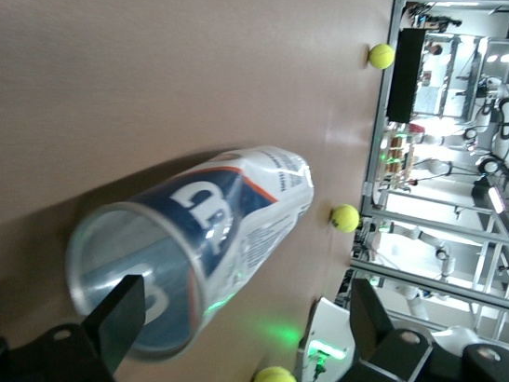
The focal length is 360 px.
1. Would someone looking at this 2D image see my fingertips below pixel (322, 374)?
No.
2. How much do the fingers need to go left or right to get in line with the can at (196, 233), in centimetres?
About 2.6 cm to the left, I think.
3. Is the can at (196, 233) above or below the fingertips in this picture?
The can at (196, 233) appears above the fingertips in the picture.
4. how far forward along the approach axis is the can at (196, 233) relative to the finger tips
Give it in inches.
Estimated 0.6 in.
